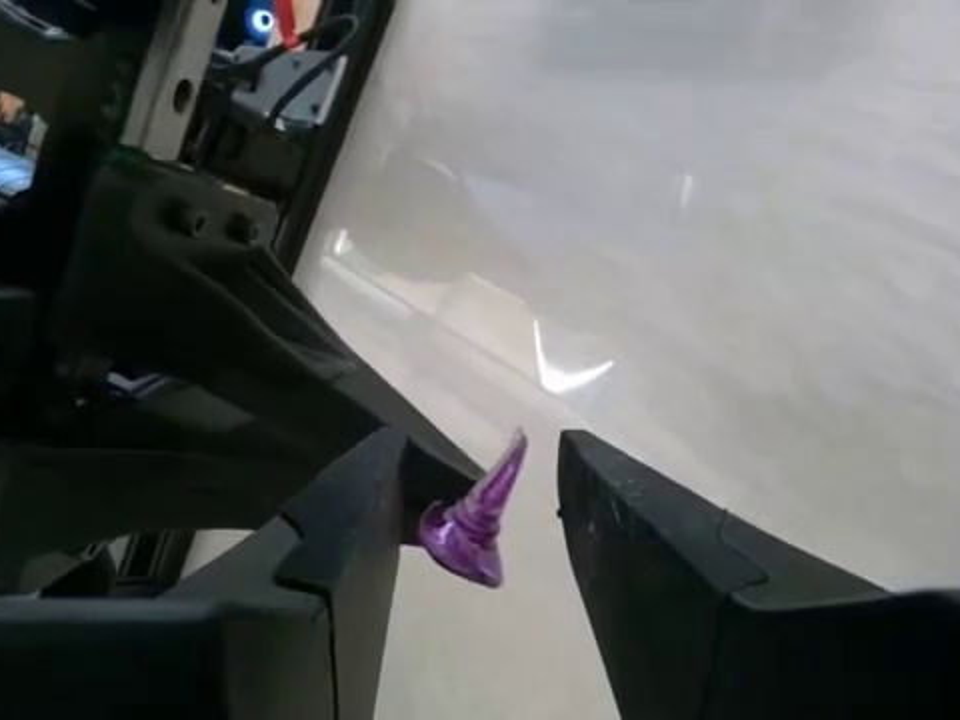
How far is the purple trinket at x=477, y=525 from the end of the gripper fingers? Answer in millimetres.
10
